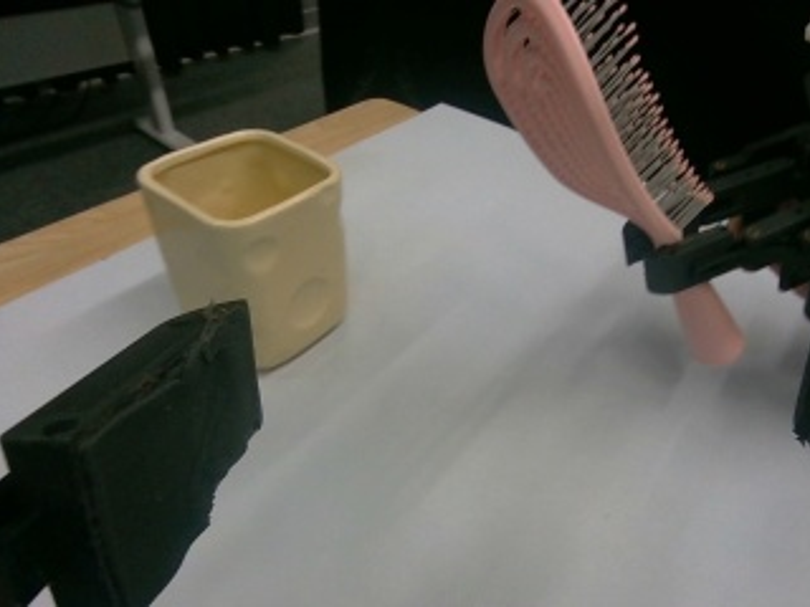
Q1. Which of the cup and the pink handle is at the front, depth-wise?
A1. the pink handle

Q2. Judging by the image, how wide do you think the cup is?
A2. 9.8 centimeters

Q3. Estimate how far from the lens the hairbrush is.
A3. 18.2 centimeters

